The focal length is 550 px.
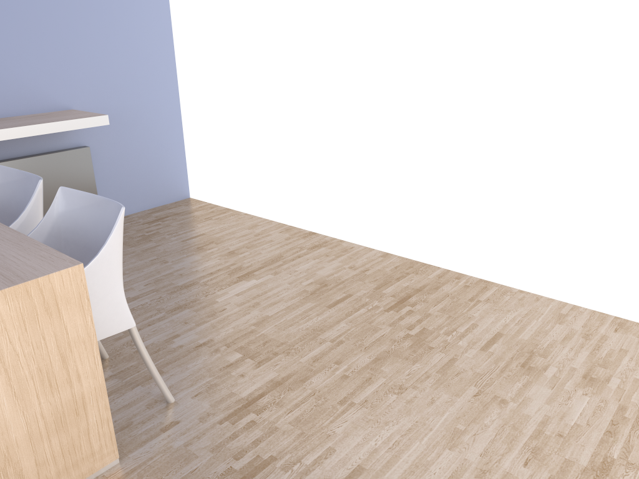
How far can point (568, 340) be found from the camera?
97.9 inches

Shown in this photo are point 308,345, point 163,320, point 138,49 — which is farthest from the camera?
point 138,49

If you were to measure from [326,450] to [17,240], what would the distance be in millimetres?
1214

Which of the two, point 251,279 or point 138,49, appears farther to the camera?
point 138,49

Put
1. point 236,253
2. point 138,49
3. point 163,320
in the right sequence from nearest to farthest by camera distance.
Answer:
point 163,320 < point 236,253 < point 138,49

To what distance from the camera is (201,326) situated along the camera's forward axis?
8.73 ft

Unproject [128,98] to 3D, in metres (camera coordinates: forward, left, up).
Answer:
(4.08, 1.41, 1.04)

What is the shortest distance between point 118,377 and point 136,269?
1.14 meters

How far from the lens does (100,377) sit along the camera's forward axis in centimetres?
170

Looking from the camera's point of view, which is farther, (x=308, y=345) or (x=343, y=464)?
(x=308, y=345)

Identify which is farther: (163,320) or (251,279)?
(251,279)

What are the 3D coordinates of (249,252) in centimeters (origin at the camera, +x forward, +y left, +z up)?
(353, 45, -9)

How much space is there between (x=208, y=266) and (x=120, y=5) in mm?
2025

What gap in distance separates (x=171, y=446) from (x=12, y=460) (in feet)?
1.65

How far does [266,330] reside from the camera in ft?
8.59

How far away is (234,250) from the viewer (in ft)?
11.7

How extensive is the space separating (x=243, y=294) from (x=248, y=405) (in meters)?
0.94

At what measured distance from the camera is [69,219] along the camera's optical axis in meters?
2.09

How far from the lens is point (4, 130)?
3069 mm

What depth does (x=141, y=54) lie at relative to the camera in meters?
4.09

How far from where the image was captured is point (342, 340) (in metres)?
2.52

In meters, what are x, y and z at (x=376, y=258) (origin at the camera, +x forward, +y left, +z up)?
(3.40, -0.35, -0.12)

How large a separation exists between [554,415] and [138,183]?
3397mm
